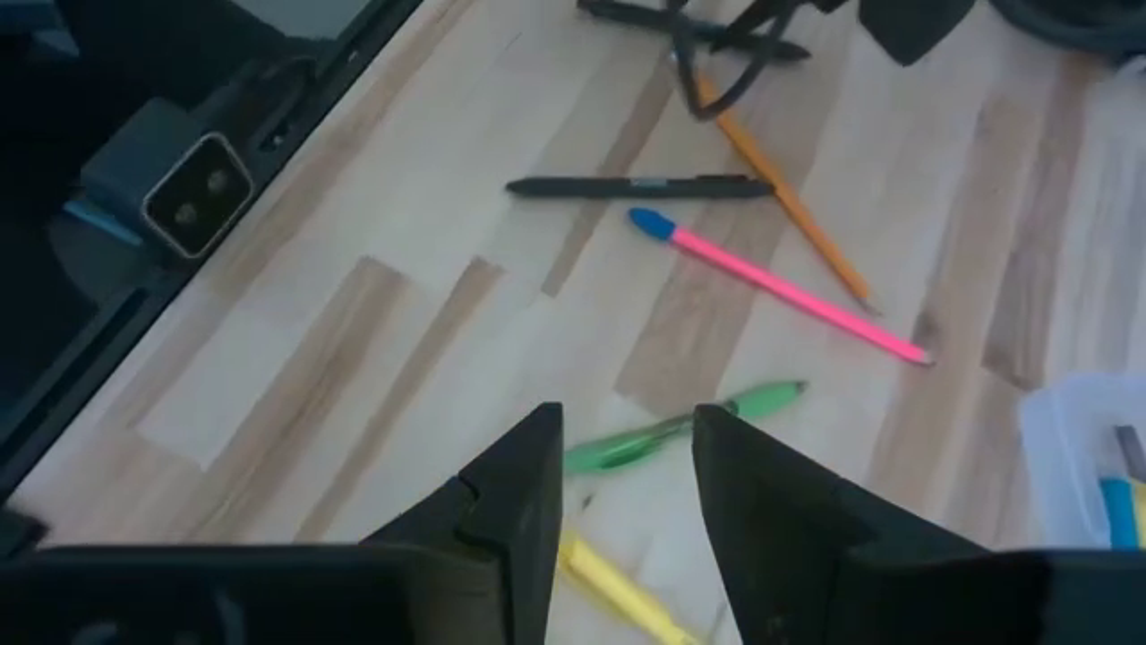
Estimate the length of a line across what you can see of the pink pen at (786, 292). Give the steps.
Physical size ~ 17.9 cm
Edges: (629, 211), (927, 365)
Size in the image = sqrt((927 - 629)**2 + (365 - 211)**2) = 335 px
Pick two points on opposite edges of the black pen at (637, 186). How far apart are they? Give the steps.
Physical size ~ 14.2 cm
Edges: (507, 186), (770, 186)
Size in the image = 770 - 507 = 263 px
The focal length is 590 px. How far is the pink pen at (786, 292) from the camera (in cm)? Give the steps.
Depth = focal length * physical size / size in the image = 590 * 17.9 / 335 = 31.5 cm
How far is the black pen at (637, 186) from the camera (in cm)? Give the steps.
Depth = focal length * physical size / size in the image = 590 * 14.2 / 263 = 31.9 cm
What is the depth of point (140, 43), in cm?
27.7
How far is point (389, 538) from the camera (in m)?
0.061
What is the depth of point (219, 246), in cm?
25.6
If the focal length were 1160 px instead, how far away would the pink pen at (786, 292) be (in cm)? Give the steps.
Depth = focal length * physical size / size in the image = 1160 * 17.9 / 335 = 62.0 cm
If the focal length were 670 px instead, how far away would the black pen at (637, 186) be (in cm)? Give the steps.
Depth = focal length * physical size / size in the image = 670 * 14.2 / 263 = 36.2 cm
